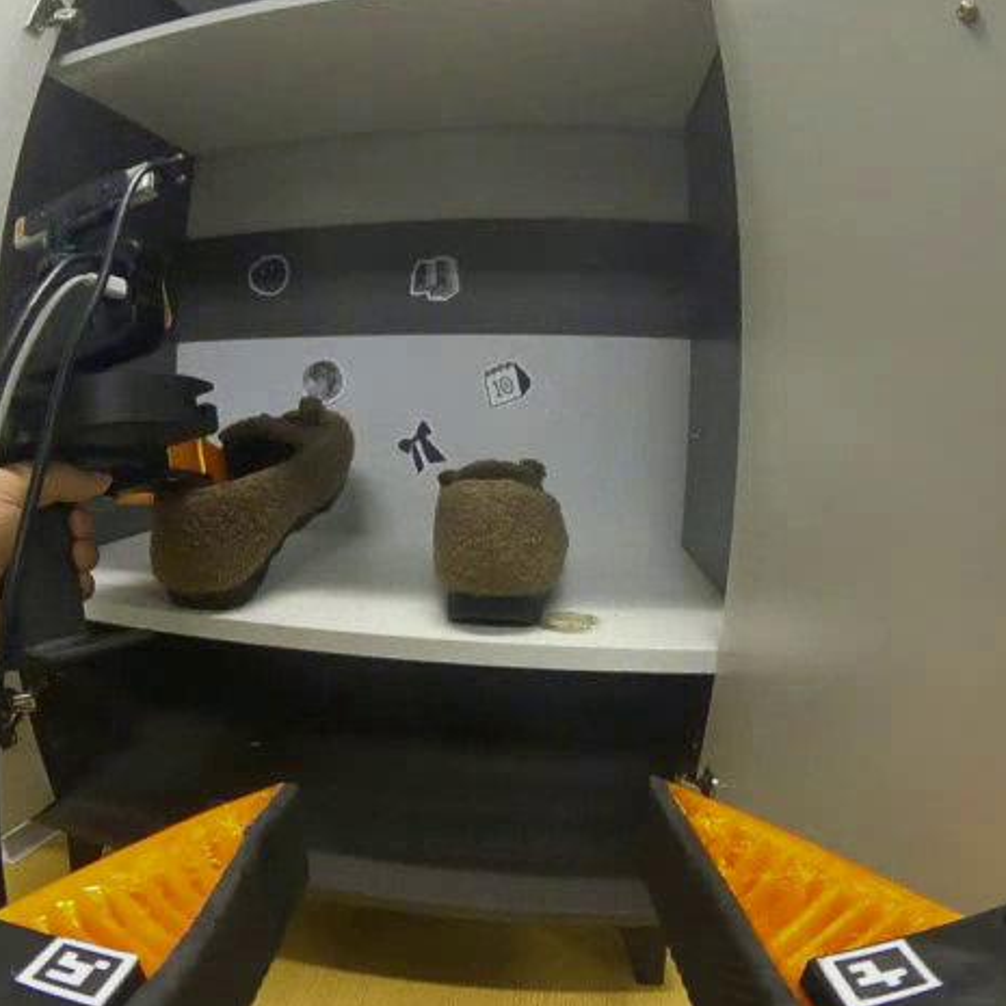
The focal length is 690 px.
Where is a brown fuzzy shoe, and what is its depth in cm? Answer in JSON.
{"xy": [500, 520], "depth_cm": 37.4}
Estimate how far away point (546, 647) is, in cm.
34.4
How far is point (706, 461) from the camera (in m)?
0.52
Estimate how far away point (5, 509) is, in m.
0.25
